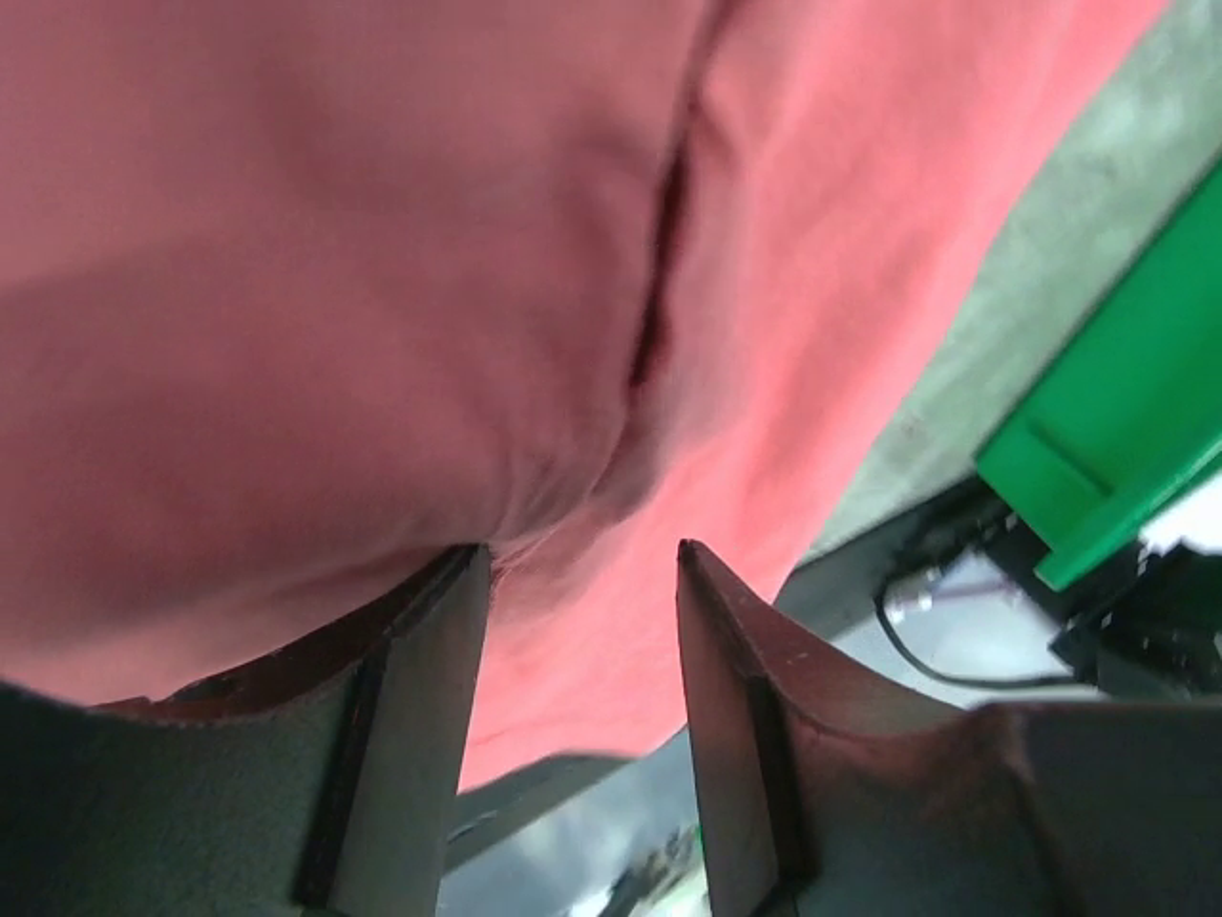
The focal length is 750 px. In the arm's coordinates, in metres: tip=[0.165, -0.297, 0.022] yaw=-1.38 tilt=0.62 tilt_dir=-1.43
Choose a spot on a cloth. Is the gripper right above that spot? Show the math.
Cloth: pixel (579, 287)
Spot straight below the gripper: (557, 525)
Error right in the picture: about 0.011 m
Error up in the picture: about 0.052 m
Picture right, in the arm's axes = (cos(yaw), sin(yaw)) = (cos(-1.38), sin(-1.38)) = (0.190, -0.982)
Picture up, in the arm's axes = (-sin(yaw), cos(yaw)) = (0.982, 0.190)
Move = error right * picture right + error up * picture up = 0.011 * (0.190, -0.982) + 0.052 * (0.982, 0.190) = (0.053, -0.001) m
Target = tip + move = (0.165, -0.297) + (0.053, -0.001) = (0.218, -0.298) m
Distance to move = sqrt(0.053^2 + (-0.001)^2) = 0.053 m
Lined up (within 0.02 m)? 0.053 >= 0.02, so no
